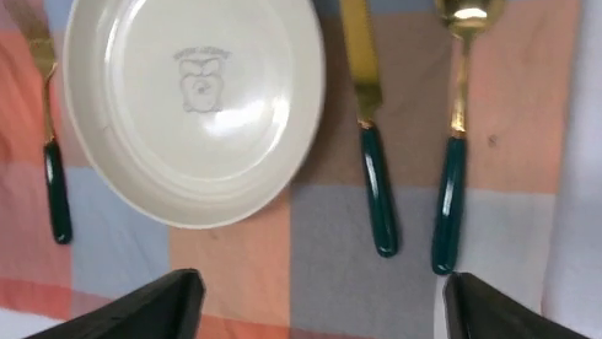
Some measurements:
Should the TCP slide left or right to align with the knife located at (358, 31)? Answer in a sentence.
In this image, the knife located at (358, 31) sits on the gripper's right.
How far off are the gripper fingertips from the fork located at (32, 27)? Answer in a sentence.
The straight-line distance between the gripper tips and the fork located at (32, 27) is 35.9 cm.
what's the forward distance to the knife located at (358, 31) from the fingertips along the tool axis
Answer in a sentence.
Along the gripper's pointing direction, the knife located at (358, 31) lies ahead of the fingertips by 19.1 cm.
